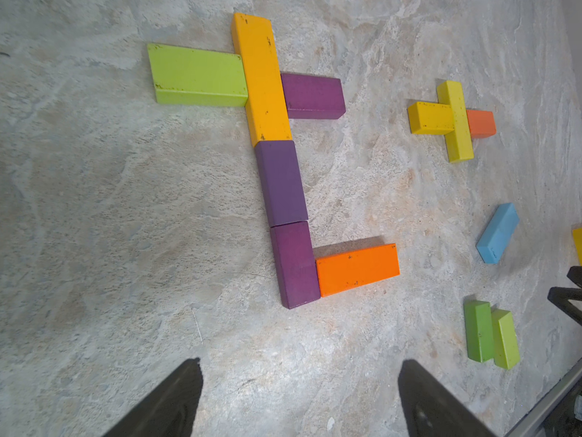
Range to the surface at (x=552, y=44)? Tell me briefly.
Somewhere near 44.6 cm.
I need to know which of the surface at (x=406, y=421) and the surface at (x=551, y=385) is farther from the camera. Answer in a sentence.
The surface at (x=551, y=385) lies farther out.
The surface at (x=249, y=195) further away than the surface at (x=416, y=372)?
Yep
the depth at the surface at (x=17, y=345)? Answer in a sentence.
The depth is 13.0 cm.
